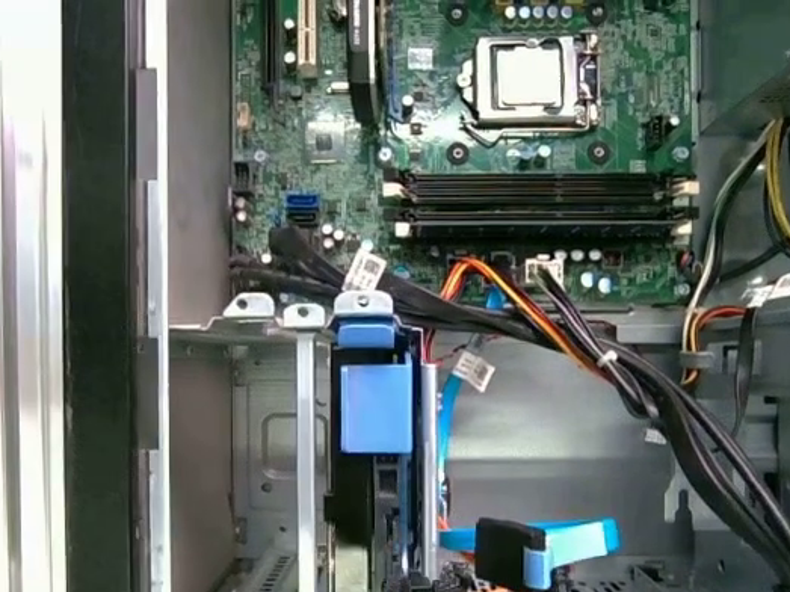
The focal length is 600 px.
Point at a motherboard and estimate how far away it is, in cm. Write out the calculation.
Location: (512, 135)
Opposite edges: (234, 152), (692, 152)
Apparent size = 692 - 234 = 458 px
Physical size ≈ 24.4 cm
Depth = focal length × physical size / apparent size = 600 × 24.4 / 458 = 32.0 cm
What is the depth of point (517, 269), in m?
0.30
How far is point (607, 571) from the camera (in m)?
0.33
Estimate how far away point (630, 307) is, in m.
0.32
